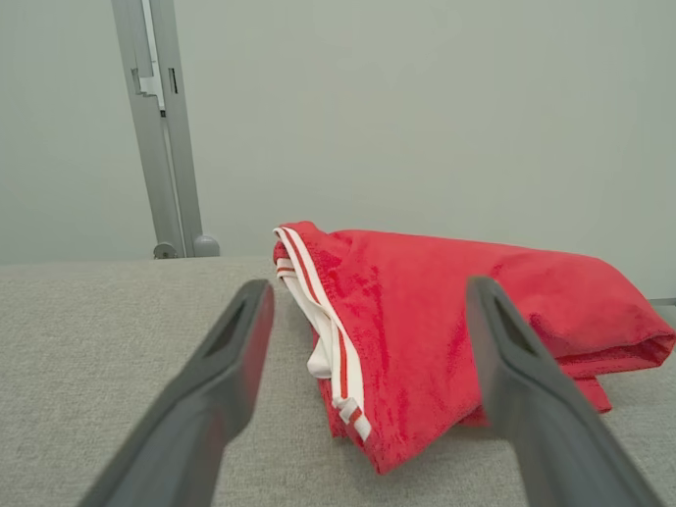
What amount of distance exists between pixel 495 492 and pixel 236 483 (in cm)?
12.7

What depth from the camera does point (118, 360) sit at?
305 mm

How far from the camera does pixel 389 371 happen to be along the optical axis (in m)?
0.245

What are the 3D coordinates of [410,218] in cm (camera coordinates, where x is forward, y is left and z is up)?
(71.5, -10.7, 5.2)

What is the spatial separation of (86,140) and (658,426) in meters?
0.659

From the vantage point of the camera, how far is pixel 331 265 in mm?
307

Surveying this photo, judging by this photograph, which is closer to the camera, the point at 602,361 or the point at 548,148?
the point at 602,361

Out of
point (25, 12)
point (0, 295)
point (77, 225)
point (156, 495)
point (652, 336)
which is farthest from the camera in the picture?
point (77, 225)

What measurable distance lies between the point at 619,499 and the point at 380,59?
2.014 ft

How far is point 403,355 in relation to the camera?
0.248 metres

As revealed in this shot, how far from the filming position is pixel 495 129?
66.7 cm

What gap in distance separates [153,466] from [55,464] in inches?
8.74

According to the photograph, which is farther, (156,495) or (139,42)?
(139,42)

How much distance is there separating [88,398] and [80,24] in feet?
1.542

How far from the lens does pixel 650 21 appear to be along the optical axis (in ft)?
2.025

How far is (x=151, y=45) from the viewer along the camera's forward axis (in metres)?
0.576

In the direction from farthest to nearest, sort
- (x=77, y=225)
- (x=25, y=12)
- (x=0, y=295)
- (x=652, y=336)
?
(x=77, y=225)
(x=25, y=12)
(x=0, y=295)
(x=652, y=336)

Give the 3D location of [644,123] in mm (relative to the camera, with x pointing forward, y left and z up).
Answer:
(684, -445, 190)

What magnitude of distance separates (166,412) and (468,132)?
0.653 meters

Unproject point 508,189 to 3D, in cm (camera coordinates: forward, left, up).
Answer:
(71.2, -25.3, 9.4)

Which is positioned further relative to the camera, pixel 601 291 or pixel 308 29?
pixel 308 29

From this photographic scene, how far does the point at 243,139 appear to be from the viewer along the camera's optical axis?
2.095 ft

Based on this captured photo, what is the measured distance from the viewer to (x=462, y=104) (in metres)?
0.645
